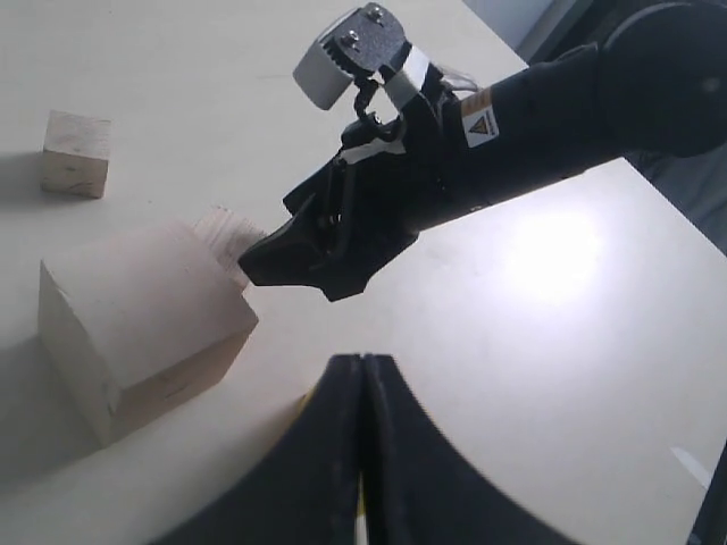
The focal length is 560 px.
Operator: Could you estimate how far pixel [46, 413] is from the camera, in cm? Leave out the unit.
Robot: 30.8
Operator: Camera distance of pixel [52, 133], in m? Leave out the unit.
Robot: 0.369
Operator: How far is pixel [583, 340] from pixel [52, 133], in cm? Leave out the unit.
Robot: 48.0
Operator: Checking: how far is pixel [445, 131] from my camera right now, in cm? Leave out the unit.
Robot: 26.9
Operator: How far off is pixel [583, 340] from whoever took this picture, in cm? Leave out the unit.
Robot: 54.4
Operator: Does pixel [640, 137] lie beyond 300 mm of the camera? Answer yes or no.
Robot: no
